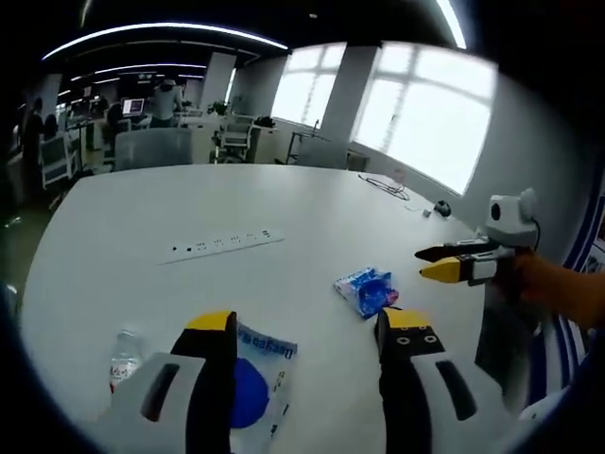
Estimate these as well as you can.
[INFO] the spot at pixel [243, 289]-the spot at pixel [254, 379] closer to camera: The spot at pixel [254, 379]
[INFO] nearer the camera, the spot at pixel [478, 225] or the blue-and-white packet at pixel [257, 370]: The blue-and-white packet at pixel [257, 370]
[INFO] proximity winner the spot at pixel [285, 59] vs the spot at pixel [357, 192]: The spot at pixel [357, 192]
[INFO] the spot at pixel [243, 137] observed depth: 2.8 metres
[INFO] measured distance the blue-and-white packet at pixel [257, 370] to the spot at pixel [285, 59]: 5.2 metres
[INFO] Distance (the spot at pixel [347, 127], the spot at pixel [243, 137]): 1.6 metres
